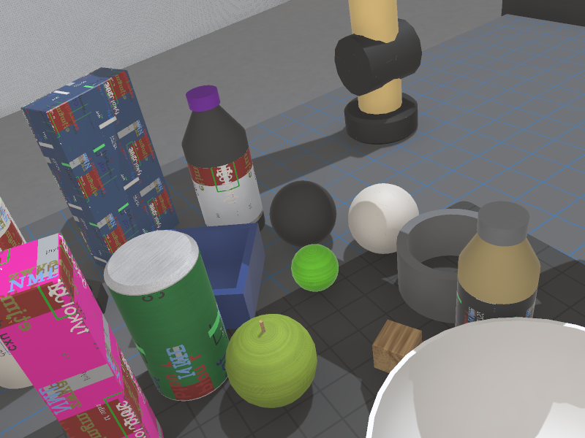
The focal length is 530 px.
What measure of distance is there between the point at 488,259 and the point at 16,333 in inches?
10.64

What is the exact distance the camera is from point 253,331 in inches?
14.86

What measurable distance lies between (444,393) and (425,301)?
98mm

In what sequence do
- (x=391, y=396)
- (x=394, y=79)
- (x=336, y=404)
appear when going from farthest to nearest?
(x=394, y=79) > (x=336, y=404) > (x=391, y=396)

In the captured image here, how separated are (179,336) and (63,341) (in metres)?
0.11

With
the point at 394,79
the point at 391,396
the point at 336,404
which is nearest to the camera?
the point at 391,396

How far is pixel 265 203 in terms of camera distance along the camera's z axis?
618mm

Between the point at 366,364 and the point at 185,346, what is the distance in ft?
0.46

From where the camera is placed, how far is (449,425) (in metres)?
0.34

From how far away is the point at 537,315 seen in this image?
0.43 metres

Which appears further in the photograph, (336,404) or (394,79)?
(394,79)

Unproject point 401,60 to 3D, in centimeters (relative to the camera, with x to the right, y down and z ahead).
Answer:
(13.0, -19.1, 64.0)

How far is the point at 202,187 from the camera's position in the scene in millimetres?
531

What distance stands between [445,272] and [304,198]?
152 millimetres

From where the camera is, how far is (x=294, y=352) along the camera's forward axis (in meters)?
0.37

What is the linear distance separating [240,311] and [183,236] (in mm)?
105

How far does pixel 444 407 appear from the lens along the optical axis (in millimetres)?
347

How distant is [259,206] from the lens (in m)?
0.57

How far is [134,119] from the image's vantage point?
1.719 feet

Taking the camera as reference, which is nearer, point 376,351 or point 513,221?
point 513,221

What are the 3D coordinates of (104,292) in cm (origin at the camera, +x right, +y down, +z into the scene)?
(-18.2, 7.1, 51.8)

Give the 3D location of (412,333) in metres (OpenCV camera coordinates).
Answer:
(0.089, 0.086, 0.397)

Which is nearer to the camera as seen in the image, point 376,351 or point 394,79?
point 376,351
